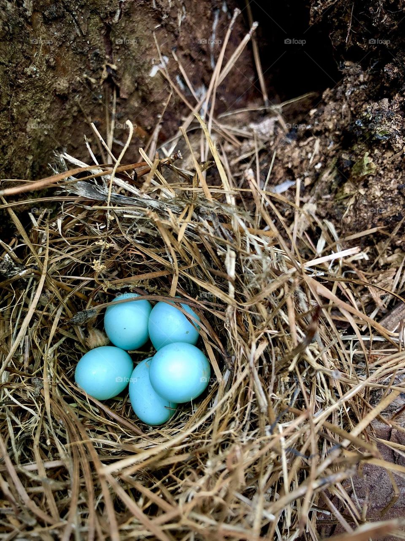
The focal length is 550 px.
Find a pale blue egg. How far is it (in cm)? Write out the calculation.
Pixel: (148, 397)
Edge pixels: (135, 367), (160, 424)
Size in pixels = sqrt((160 - 135)^2 + (424 - 367)^2) = 62 px
Physical size: about 2.0 cm
Distance = focal length * physical size / size in pixels = 550 * 2.0 / 62 = 17.7 cm
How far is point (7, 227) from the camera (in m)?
0.187
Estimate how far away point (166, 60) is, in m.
0.209
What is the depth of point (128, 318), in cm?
17.8
